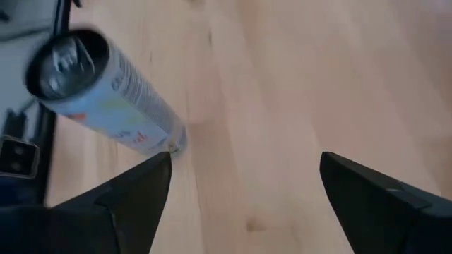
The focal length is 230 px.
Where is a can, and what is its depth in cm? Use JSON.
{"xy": [83, 80], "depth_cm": 13.1}
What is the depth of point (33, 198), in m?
0.274
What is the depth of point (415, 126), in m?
0.242
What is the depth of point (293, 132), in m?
0.260
